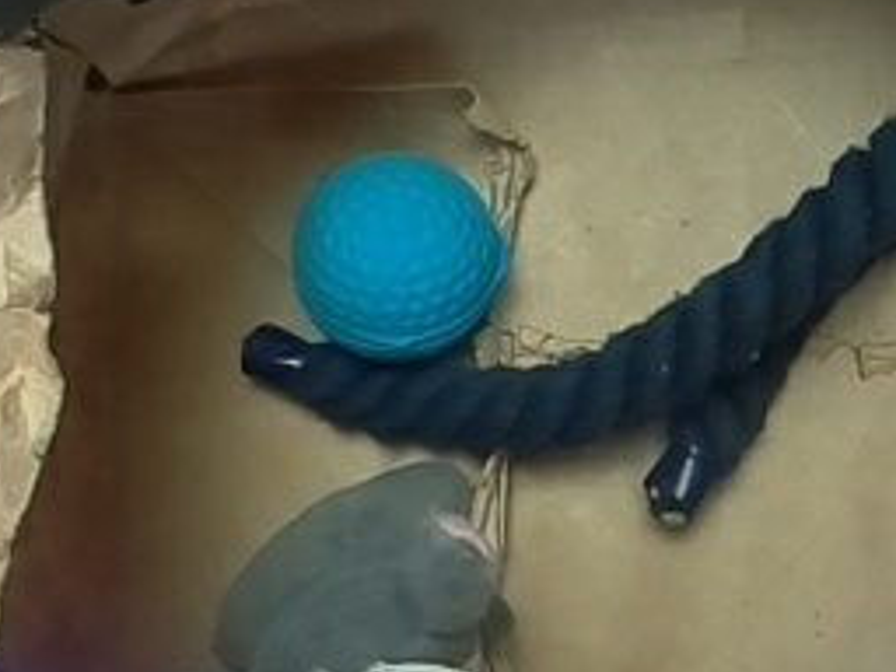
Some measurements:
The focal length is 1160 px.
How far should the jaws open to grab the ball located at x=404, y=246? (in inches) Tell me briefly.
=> From the image, the width of the ball located at x=404, y=246 is estimated at 1.6 inches.
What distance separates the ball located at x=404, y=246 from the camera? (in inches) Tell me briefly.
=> The camera sees the ball located at x=404, y=246 at a depth of 8.5 inches.
